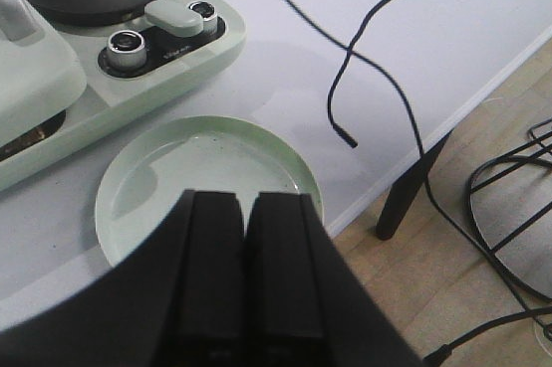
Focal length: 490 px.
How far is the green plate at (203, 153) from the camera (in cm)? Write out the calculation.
Real size ≈ 17.7 cm
Opposite edges: (96, 204), (299, 156)
Apparent size = sqrt((299 - 96)^2 + (204 - 156)^2) = 209 px
Depth = focal length * real size / apparent size = 490 * 17.7 / 209 = 41.5 cm
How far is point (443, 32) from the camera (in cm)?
62.2
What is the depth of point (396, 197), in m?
1.153
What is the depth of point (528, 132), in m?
1.642
